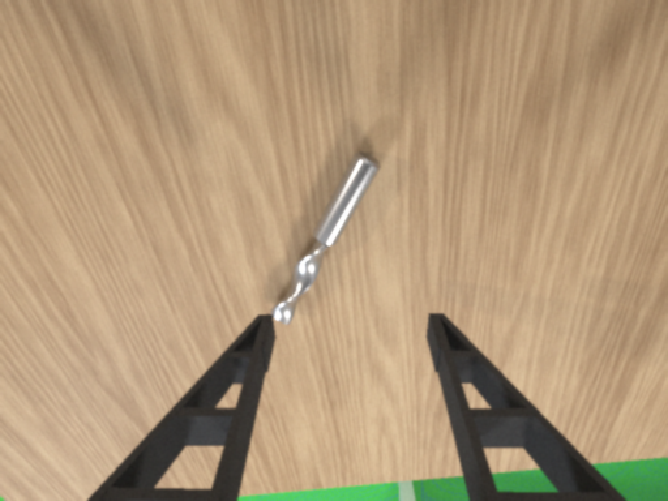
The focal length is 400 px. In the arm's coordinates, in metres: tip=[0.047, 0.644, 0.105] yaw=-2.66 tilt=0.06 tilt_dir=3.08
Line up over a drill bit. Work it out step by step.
Drill bit: pixel (329, 230)
Going straight down, the gripper lands at: (343, 250)
Gap right in the picture ≈ -0.006 m
Gap up in the picture ≈ 0.015 m
Picture right, in the arm's axes = (cos(yaw), sin(yaw)) = (cos(-2.66), sin(-2.66)) = (-0.886, -0.463)
Picture up, in the arm's axes = (-sin(yaw), cos(yaw)) = (0.463, -0.886)
Move = gap right × picture right + gap up × picture up = -0.006 × (-0.886, -0.463) + 0.015 × (0.463, -0.886) = (0.012, -0.011) m
Goal = tip + move = (0.047, 0.644) + (0.012, -0.011) = (0.059, 0.633) m
Length of the move = √(0.012² + (-0.011)²) = 0.016 m
Lined up already (within 0.02 m)? 0.016 < 0.02, so yes
